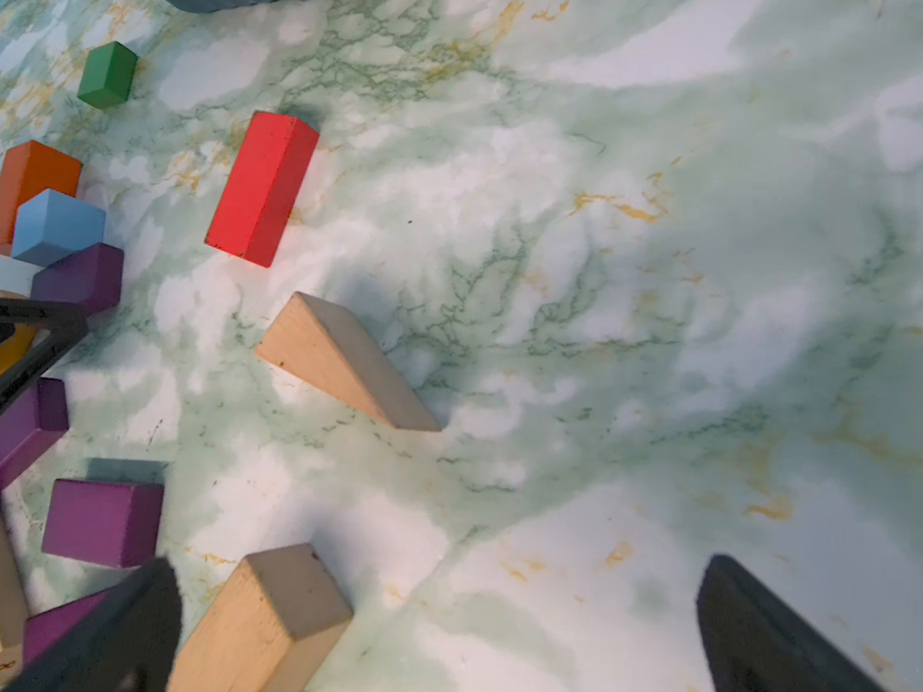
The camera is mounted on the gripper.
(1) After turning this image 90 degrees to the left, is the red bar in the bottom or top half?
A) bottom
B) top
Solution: A)
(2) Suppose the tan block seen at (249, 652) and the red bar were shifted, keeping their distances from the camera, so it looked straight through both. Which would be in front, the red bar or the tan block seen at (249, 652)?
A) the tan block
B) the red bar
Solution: A)
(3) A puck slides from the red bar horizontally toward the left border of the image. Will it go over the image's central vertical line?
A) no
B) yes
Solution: A)
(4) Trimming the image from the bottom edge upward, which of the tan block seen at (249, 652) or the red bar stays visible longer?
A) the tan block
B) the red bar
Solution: B)
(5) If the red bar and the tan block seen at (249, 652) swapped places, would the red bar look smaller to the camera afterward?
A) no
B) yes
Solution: A)
